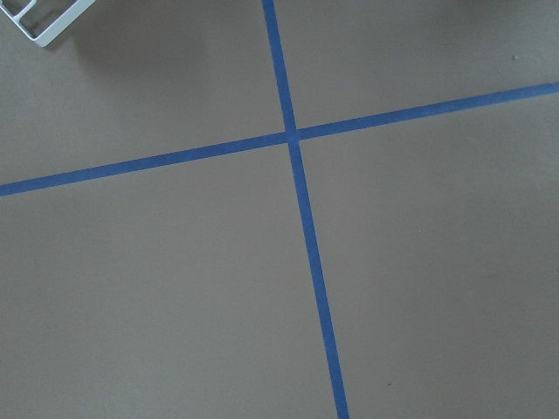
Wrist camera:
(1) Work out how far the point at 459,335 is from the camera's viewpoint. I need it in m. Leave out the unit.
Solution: 0.35
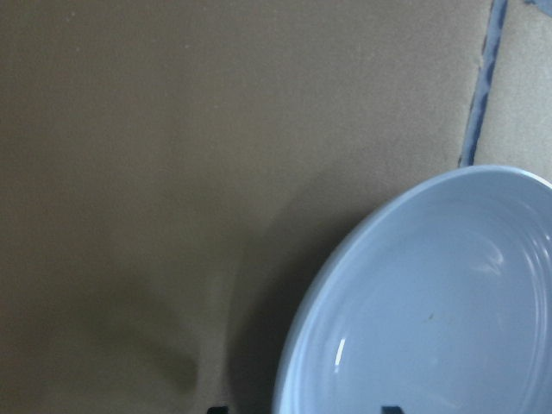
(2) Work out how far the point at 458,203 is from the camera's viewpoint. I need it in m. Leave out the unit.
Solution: 0.19
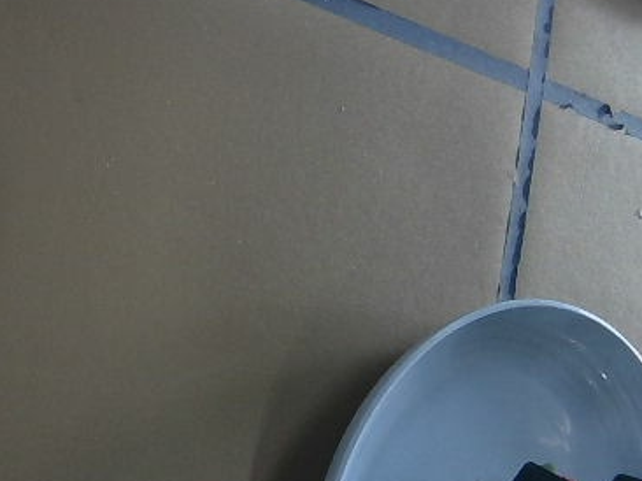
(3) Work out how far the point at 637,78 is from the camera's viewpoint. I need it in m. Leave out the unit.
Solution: 0.41
